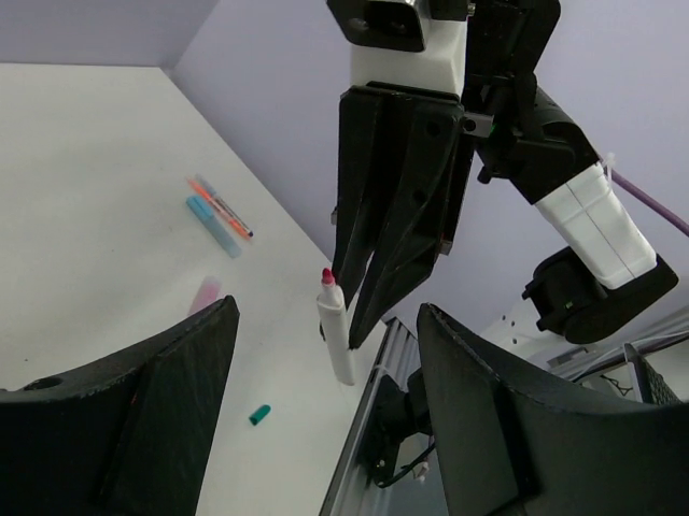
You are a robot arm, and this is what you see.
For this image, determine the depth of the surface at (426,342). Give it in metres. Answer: 0.131 m.
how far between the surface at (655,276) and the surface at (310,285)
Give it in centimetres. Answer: 52.5 cm.
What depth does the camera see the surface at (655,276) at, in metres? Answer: 0.409 m.
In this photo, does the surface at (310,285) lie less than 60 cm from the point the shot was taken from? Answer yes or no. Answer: No.
